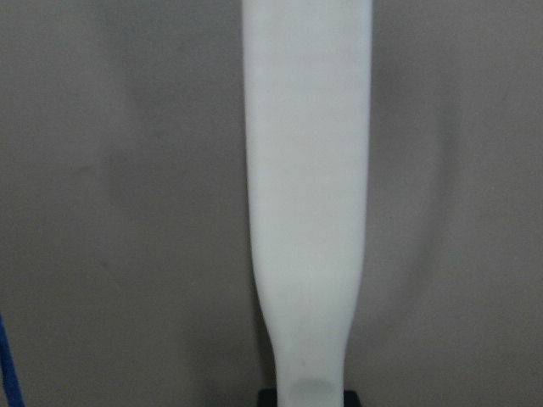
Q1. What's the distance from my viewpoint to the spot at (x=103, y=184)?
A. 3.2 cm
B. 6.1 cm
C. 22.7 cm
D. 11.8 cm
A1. C

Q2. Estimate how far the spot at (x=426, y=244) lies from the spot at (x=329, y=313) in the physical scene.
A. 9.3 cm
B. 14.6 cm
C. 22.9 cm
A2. B

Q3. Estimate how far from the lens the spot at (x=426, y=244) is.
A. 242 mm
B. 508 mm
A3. A

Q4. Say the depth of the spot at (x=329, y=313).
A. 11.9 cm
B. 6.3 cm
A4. A

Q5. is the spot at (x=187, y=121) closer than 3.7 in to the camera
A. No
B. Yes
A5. A

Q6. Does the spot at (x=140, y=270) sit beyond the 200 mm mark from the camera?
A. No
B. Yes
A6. B

